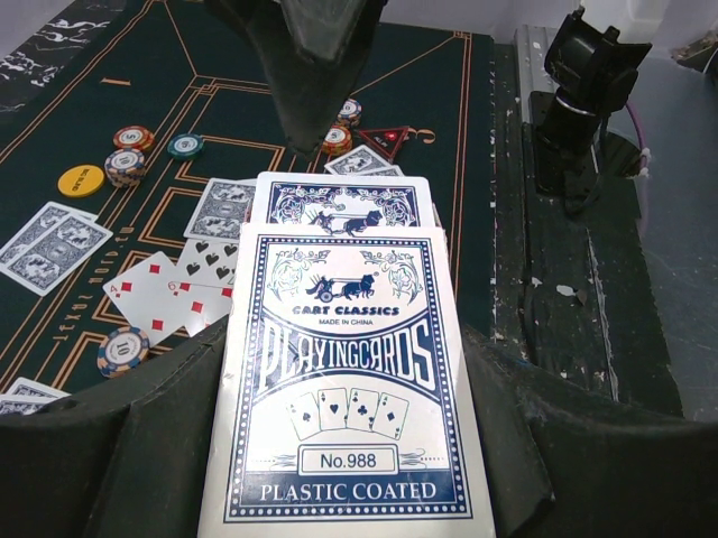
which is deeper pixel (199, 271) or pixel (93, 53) pixel (93, 53)
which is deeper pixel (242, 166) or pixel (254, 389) pixel (242, 166)
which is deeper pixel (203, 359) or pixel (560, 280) pixel (560, 280)
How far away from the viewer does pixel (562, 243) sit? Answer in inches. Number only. 18.3
